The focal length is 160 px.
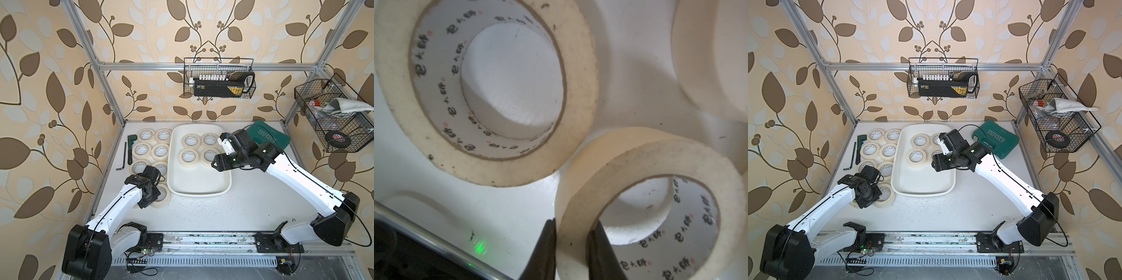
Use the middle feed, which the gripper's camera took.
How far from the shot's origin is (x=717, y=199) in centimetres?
7.8

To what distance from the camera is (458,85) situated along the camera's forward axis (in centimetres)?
11.9

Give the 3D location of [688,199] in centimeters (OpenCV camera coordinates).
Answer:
(9.0, 4.0, 10.4)

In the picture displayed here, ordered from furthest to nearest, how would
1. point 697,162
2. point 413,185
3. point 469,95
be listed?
point 413,185, point 469,95, point 697,162

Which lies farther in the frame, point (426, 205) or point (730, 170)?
point (426, 205)

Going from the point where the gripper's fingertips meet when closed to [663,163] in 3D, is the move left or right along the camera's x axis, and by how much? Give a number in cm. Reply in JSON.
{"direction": "right", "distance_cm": 4.2}

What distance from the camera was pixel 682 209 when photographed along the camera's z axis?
0.11 metres

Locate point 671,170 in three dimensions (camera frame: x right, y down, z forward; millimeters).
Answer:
(55, 14, 74)

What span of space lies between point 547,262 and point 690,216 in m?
0.10

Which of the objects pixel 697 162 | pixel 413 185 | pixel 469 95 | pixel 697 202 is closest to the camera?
pixel 697 162

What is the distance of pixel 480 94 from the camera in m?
0.12

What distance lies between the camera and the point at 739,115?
87 millimetres

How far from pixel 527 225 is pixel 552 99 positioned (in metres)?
0.11

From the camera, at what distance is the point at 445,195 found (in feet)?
0.49

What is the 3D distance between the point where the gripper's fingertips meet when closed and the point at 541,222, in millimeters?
67

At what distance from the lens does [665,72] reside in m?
0.11

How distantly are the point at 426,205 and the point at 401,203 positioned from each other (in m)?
0.02

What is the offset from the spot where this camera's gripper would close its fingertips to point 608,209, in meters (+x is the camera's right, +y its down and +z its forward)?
(0.037, 0.011, 0.047)

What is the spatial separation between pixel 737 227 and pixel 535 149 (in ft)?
0.41

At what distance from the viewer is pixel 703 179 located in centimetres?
7.6

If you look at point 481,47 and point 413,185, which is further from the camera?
point 413,185

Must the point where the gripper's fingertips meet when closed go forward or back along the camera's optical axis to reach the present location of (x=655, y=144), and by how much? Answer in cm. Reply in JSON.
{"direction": "back", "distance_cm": 2.4}

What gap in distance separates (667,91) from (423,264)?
25.7cm

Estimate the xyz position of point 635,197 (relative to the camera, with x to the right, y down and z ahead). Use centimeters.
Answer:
(6.8, 4.8, 13.7)

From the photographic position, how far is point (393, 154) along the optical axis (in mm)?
141

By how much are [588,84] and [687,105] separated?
8.9 centimetres

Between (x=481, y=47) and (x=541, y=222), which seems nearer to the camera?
(x=481, y=47)
